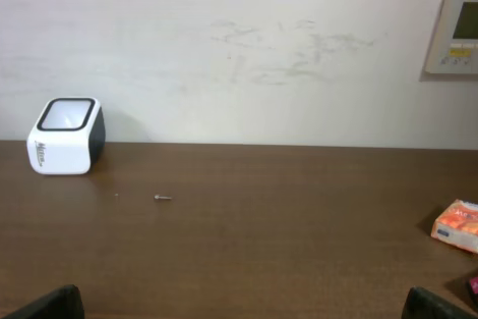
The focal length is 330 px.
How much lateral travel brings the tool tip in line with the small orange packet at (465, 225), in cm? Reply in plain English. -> I need to move sideways to line up with the small orange packet at (465, 225), and the move is 25.4 centimeters to the right.
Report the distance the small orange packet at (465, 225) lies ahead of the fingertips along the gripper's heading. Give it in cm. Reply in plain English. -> Looking down the gripper's axis, the fingertips are behind the small orange packet at (465, 225) by 24.8 centimeters.
